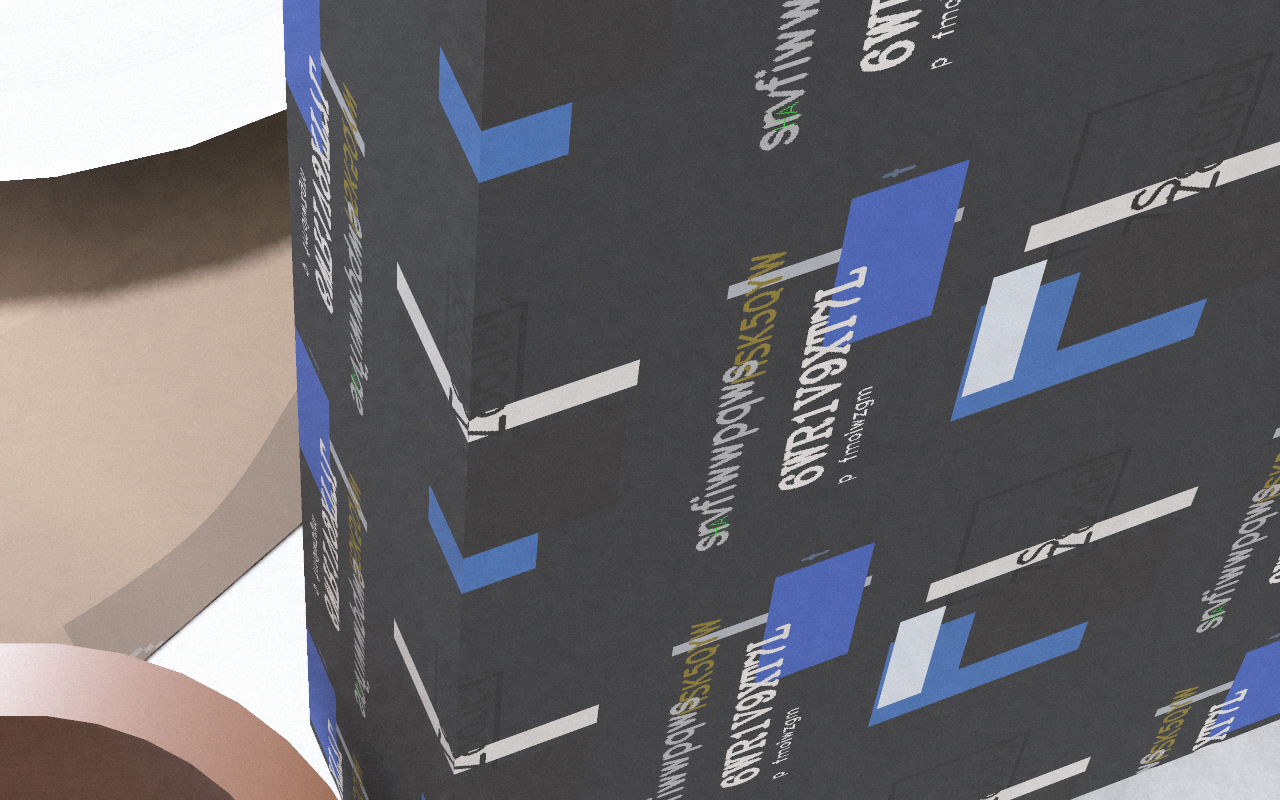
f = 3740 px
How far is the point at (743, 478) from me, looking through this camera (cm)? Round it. 40 centimetres
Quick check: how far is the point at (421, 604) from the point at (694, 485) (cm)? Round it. 4 centimetres
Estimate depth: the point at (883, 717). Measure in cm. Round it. 48 centimetres
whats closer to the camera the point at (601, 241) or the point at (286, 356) the point at (601, 241)
